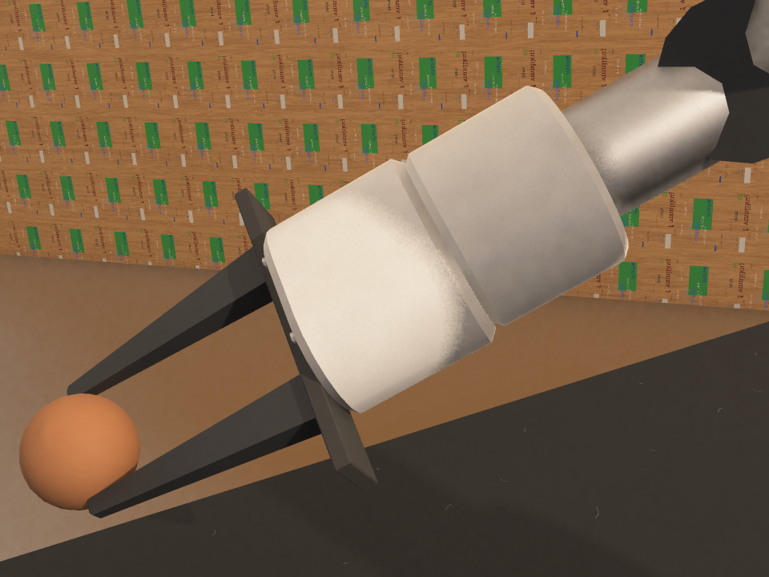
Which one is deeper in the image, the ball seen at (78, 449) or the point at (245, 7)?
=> The point at (245, 7)
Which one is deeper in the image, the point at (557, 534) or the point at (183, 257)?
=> The point at (183, 257)
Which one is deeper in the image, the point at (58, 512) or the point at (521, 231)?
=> The point at (58, 512)
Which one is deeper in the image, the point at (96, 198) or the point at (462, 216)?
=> The point at (96, 198)
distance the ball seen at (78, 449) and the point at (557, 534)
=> 21.7 centimeters
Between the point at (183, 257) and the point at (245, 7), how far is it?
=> 92.2 centimeters
